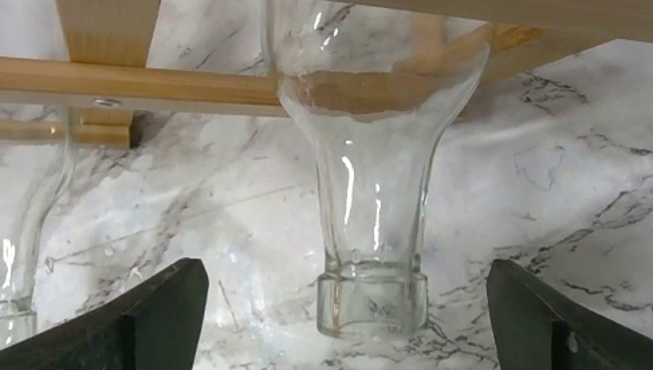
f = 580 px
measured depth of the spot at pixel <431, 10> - 3.9 inches
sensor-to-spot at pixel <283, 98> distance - 6.2 inches
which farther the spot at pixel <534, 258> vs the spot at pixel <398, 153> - The spot at pixel <534, 258>
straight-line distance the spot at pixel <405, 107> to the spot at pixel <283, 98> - 1.4 inches
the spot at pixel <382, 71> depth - 5.6 inches
